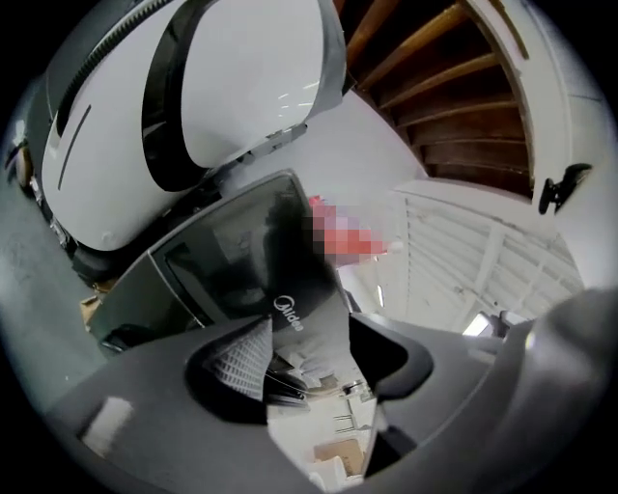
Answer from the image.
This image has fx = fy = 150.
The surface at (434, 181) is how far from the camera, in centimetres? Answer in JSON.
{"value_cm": 130}

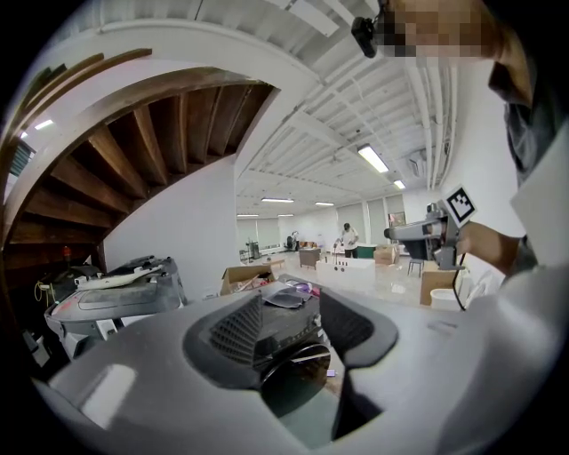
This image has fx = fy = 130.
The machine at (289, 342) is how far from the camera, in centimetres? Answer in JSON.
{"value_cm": 49}

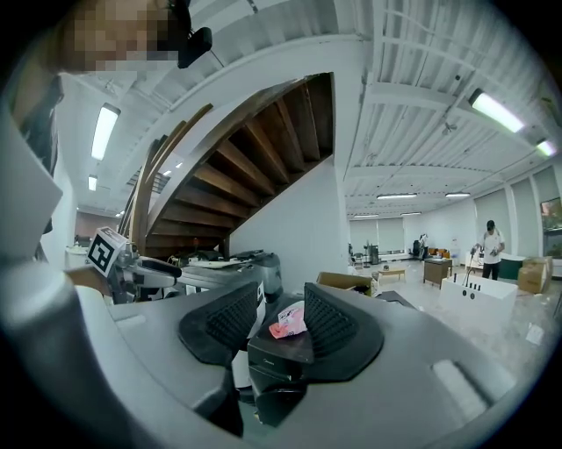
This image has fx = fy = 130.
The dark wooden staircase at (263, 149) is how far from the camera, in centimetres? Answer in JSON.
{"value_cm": 111}

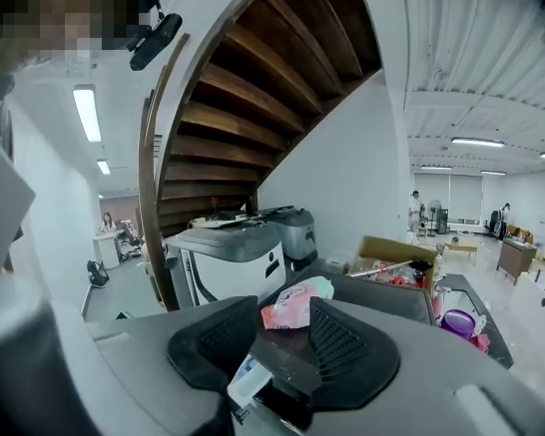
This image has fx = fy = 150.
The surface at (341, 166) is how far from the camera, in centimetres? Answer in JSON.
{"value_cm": 137}

